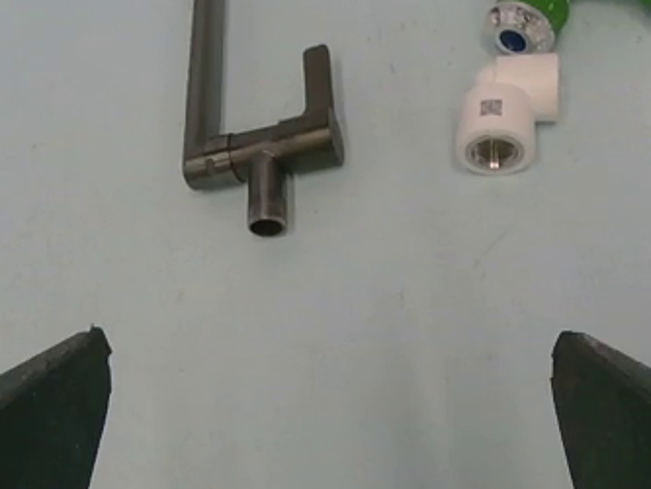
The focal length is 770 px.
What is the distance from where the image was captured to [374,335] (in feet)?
1.169

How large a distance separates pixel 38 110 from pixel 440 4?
0.891 ft

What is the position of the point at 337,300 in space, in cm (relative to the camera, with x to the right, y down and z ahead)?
(0.6, 2.7, 37.2)

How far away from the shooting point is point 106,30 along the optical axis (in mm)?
536

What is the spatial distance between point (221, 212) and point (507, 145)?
15.7 centimetres

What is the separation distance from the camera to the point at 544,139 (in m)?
0.384

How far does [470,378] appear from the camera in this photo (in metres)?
0.332

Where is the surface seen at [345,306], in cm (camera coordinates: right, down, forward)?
(1.0, 3.0, 36.9)

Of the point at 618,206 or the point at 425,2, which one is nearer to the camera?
the point at 618,206

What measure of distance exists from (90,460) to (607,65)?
13.56 inches

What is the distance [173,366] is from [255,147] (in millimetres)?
122

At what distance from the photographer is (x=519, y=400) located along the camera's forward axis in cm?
32.1

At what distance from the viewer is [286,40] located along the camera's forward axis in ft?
1.565

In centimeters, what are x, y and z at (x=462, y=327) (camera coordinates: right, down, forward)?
(6.2, 3.8, 34.5)

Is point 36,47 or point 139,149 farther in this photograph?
point 36,47

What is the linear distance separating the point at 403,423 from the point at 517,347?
6.0 cm

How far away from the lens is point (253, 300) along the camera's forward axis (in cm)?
38.6

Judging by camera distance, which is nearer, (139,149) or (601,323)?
(601,323)

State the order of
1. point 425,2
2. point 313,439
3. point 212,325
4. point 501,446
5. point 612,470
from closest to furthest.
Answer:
point 612,470, point 501,446, point 313,439, point 212,325, point 425,2

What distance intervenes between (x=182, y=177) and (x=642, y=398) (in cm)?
36.6

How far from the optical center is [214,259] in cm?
40.7

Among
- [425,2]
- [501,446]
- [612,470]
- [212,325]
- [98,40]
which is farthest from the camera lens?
[98,40]

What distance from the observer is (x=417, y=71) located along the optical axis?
432 millimetres
